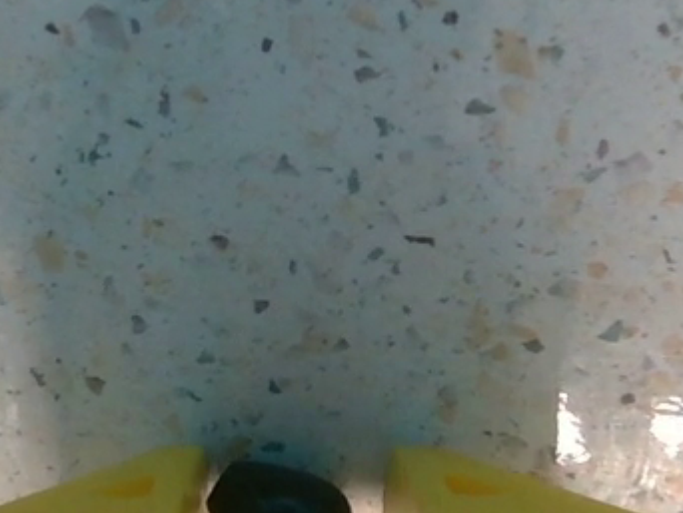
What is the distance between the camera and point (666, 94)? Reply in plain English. It's roughly 0.079 meters from the lens.
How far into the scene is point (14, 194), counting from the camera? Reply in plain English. Somewhere near 0.081 meters.
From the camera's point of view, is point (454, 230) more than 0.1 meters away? no
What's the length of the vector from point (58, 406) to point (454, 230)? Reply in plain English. Approximately 0.050 meters.
